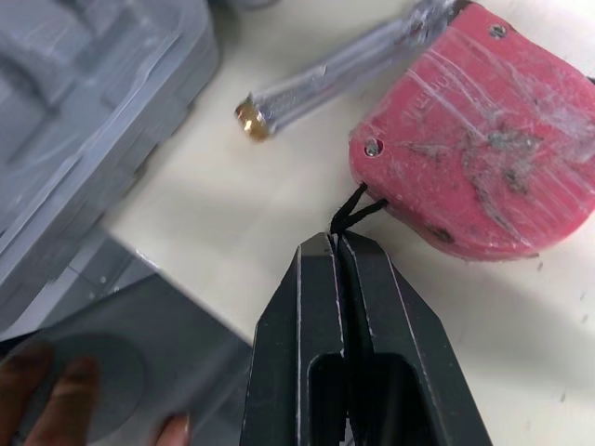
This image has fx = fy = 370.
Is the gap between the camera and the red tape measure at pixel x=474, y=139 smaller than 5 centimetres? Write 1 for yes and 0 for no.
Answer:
0
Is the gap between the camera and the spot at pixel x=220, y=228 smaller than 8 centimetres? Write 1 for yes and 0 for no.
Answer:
0
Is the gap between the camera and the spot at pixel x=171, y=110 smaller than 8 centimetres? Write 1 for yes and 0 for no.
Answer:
0
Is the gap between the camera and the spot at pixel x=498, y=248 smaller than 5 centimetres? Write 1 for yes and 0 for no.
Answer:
0
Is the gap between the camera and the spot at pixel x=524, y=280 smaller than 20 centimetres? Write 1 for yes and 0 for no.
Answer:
1
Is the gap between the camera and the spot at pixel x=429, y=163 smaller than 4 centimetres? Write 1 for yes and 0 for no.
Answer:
0
